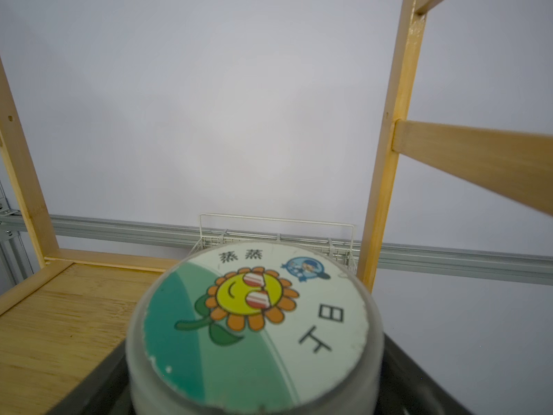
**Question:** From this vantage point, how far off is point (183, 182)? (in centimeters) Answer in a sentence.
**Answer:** Point (183, 182) lies at roughly 40.7 cm from the camera.

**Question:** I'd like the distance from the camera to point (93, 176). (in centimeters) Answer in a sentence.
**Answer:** Looking through the camera, point (93, 176) is about 42.0 cm away.

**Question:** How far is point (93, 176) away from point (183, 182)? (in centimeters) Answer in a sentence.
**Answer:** Measured point to point, point (93, 176) and point (183, 182) are 19.0 cm apart.

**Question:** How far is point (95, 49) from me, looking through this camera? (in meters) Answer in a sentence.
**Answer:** Point (95, 49) lies at roughly 0.339 m from the camera.

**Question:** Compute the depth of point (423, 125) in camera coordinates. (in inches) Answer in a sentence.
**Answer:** From the viewpoint of this photo, point (423, 125) is 5.3 in away.

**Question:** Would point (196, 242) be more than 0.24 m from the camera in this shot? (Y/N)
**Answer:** Y.

